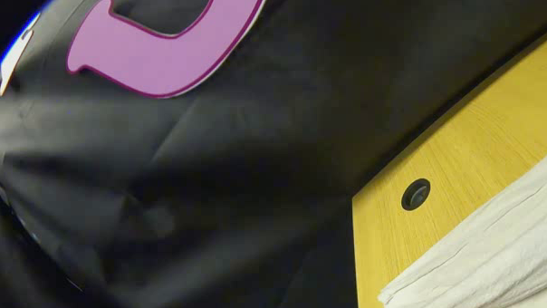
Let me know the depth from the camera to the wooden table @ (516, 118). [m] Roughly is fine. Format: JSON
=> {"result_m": 0.27}
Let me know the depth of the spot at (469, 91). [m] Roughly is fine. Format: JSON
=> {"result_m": 0.38}
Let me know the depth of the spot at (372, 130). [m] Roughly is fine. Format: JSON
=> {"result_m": 0.43}
